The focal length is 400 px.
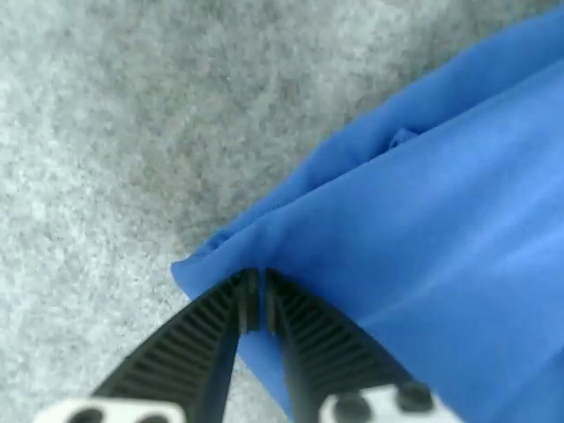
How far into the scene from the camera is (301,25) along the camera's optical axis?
11.3cm

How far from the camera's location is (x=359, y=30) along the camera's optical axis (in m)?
0.112

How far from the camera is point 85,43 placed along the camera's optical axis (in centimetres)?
11.8

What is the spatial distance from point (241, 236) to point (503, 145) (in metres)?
0.074

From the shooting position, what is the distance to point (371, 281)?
11.9 cm

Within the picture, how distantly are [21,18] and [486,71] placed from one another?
0.437 ft

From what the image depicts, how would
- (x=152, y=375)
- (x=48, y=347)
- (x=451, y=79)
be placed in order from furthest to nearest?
(x=48, y=347) > (x=451, y=79) > (x=152, y=375)

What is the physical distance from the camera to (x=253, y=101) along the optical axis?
119mm

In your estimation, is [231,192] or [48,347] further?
[48,347]

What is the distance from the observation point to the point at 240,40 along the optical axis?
11.5cm

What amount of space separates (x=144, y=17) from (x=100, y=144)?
0.040m

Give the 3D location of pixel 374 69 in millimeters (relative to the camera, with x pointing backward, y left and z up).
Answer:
(-114, -27, 41)

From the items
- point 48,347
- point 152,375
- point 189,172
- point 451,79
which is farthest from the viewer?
point 48,347

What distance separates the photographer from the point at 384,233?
4.40 inches

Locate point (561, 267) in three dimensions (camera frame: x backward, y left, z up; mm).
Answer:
(-118, -83, -16)

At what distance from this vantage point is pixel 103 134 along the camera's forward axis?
125mm

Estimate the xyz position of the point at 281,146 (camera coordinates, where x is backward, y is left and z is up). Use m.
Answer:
(-0.122, 0.000, 0.020)

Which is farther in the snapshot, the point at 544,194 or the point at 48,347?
the point at 48,347

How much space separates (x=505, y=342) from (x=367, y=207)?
62 millimetres

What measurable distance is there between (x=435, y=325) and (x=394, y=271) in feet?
0.075

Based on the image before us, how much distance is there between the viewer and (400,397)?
0.076 m
